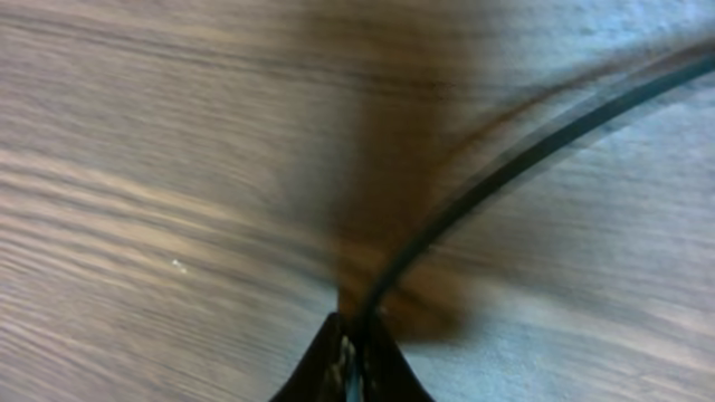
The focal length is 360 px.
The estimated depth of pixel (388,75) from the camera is 0.08 m.
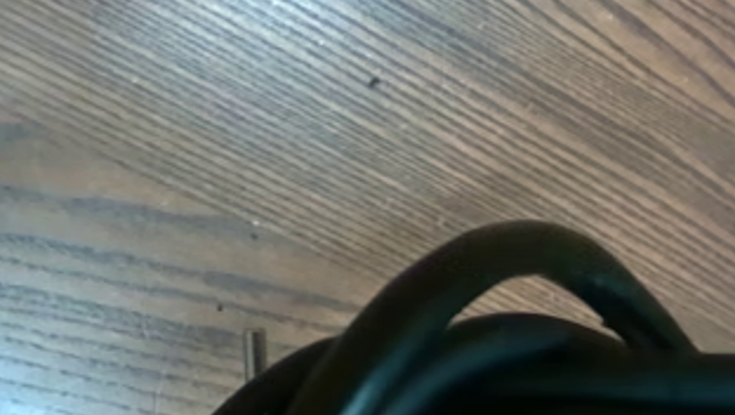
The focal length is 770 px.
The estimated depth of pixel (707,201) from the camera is 0.32 m.
